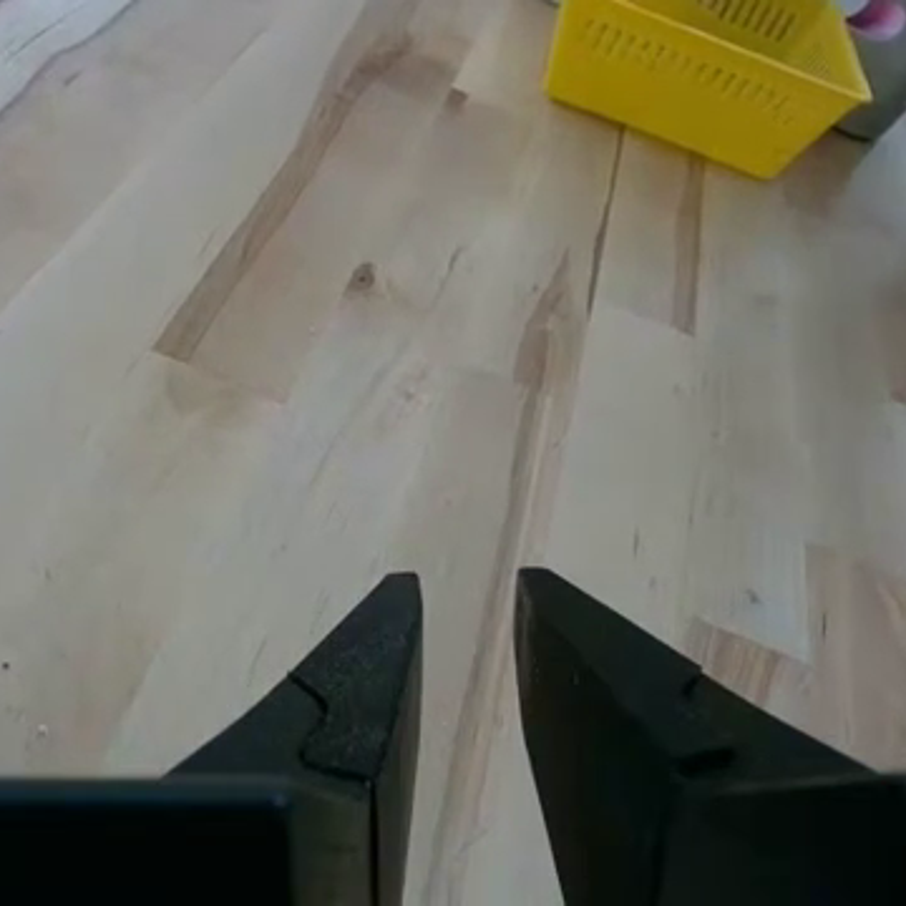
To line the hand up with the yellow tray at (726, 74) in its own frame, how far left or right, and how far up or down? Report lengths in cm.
14.1 cm to the right and 9.6 cm up
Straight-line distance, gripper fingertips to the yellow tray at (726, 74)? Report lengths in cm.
Approx. 35.7 cm
